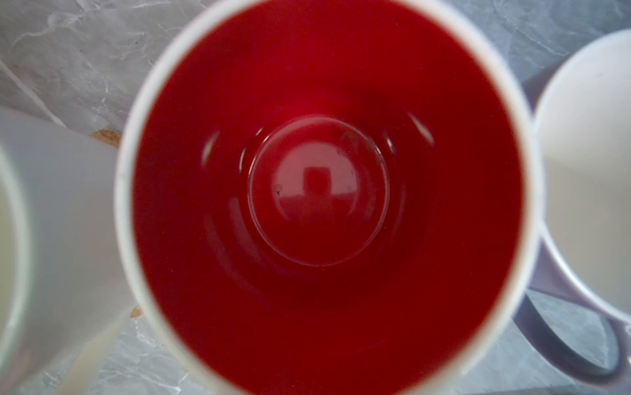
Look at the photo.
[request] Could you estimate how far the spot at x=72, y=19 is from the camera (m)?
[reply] I'd estimate 0.164 m.
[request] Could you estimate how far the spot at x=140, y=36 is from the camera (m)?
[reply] I'd estimate 0.164 m.
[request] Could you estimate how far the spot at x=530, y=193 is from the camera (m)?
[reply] I'd estimate 0.042 m.
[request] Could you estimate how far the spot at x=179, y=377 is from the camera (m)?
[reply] I'd estimate 0.151 m.
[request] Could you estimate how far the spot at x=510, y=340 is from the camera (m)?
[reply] I'd estimate 0.155 m.
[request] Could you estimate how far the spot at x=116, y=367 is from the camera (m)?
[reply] I'd estimate 0.150 m.
